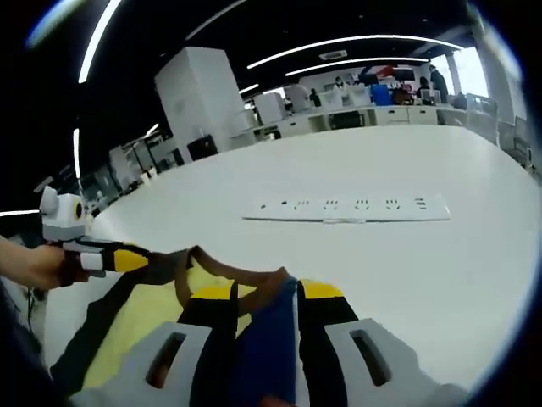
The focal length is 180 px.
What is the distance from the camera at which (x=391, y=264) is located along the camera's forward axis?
0.12m

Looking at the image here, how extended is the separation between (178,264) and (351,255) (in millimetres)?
201

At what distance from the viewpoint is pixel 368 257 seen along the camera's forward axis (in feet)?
0.46

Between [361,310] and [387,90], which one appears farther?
[387,90]

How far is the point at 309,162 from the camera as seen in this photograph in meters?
0.41

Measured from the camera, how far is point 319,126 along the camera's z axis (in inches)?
86.97

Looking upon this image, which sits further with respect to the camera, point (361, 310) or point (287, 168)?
point (287, 168)

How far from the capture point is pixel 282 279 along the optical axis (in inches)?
5.60

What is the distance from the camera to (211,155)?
2482mm

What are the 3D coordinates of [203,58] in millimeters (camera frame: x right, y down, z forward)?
(-1069, -2441, 2121)

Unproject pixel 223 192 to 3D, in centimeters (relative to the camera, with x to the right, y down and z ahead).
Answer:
(-10.0, -2.7, 40.5)

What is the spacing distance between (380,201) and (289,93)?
402.4cm

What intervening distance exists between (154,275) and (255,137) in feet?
10.83

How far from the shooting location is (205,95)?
226.5 cm

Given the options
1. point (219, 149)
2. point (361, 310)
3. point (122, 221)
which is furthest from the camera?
point (219, 149)

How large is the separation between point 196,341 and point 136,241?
385 mm

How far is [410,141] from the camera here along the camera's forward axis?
0.35 meters

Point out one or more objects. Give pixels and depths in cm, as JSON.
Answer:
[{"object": "white power strip", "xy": [351, 208], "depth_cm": 21.1}]
